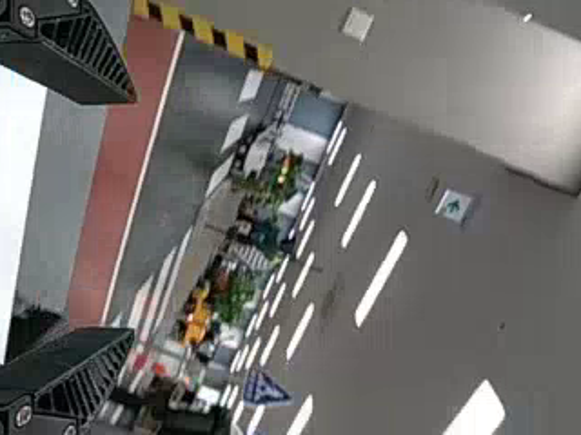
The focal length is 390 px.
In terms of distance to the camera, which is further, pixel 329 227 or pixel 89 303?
pixel 329 227

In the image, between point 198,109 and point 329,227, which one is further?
point 329,227

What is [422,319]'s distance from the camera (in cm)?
343.7

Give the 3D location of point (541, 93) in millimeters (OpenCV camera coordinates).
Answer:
(1333, -661, 2099)

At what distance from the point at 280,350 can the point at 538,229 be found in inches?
274.97

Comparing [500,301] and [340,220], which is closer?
[500,301]

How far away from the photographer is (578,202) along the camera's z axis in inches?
87.91

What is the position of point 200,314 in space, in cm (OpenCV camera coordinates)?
(-229.5, 248.0, 996.7)

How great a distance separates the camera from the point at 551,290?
2.18 meters

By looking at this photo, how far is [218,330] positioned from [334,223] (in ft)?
17.19

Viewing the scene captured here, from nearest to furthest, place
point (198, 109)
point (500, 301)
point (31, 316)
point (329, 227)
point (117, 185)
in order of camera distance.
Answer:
point (31, 316), point (500, 301), point (117, 185), point (198, 109), point (329, 227)

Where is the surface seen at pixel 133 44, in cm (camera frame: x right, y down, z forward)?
(-97.6, -108.0, 239.8)

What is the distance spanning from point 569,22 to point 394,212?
2.76 meters

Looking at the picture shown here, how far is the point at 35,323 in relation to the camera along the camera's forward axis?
181.6 centimetres

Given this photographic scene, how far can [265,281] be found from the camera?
12.48m

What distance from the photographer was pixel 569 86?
2.08 metres

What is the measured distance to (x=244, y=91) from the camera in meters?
6.77

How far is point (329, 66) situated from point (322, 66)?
0.128ft

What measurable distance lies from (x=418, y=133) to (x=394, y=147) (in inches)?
38.21

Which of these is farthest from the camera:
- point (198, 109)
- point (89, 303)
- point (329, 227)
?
point (329, 227)

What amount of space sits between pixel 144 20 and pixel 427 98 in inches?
70.09

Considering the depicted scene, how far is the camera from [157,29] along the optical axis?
8.581 feet

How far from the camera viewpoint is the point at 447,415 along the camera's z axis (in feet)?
8.57
